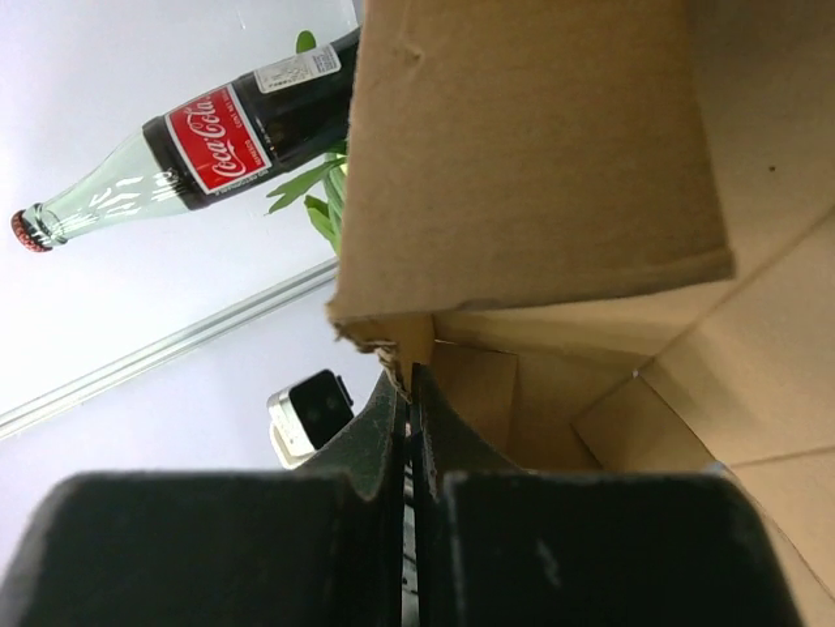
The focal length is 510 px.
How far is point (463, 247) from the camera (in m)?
0.080
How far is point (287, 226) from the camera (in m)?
0.781
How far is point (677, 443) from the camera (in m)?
0.219
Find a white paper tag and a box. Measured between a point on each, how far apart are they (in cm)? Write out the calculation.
White paper tag: pixel (320, 62), depth ≈ 30.9 cm
Box: pixel (566, 162), depth ≈ 8.2 cm
Difference across the image ≈ 15.3 cm
Depth difference = 30.9 - 8.2 = 22.7 cm
Straight-line distance = √(difference across the image² + depth difference²) = √(15.3² + 22.7²) = 27.4 cm
